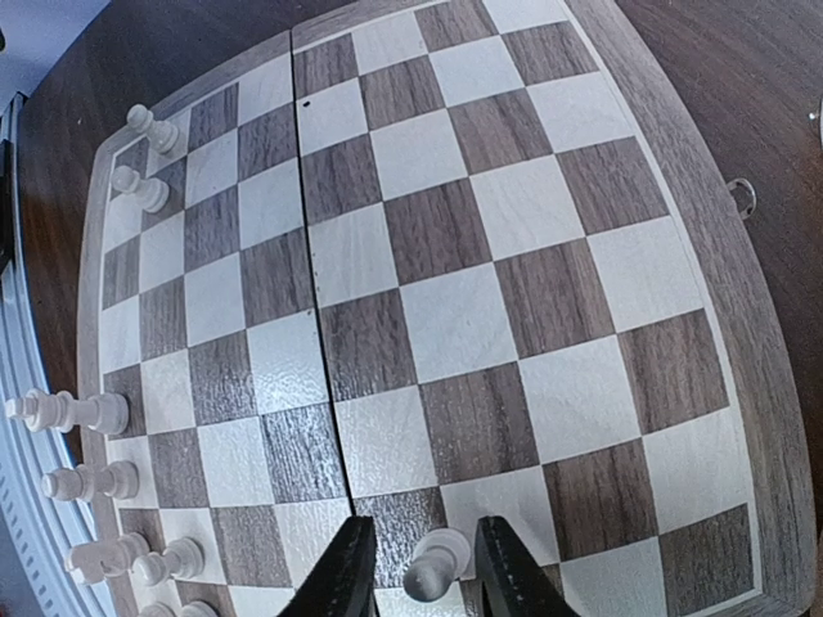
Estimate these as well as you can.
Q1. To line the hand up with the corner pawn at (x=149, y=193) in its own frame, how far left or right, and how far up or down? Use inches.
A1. To center the corner pawn at (x=149, y=193) on the tool axis, the gripper moves 4.8 in left and 2.6 in up.

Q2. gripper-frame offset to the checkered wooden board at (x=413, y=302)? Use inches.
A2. Move 0.1 in left, 1.3 in up and 2.3 in forward.

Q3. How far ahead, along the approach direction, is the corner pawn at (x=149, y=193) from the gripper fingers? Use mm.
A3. Looks like 108 mm.

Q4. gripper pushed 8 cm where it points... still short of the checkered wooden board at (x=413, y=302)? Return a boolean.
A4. false

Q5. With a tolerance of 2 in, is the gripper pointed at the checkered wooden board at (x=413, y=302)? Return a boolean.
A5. true

